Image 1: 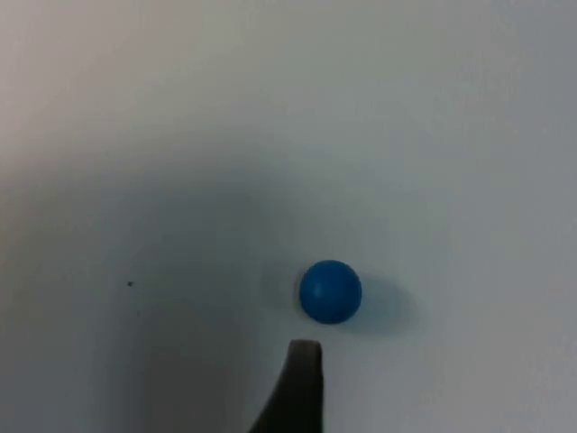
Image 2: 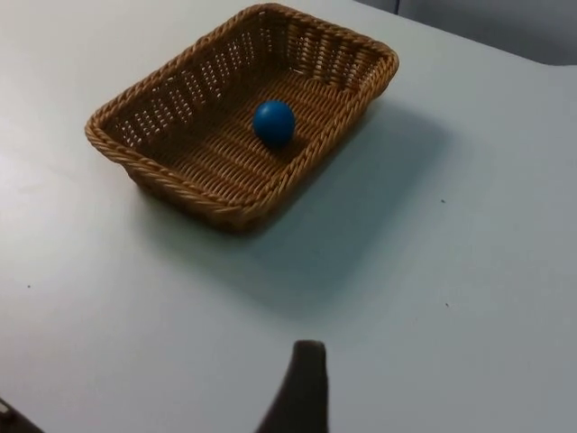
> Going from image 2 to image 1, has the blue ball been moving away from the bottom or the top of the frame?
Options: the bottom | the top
the top
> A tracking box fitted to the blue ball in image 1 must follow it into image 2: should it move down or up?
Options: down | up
up
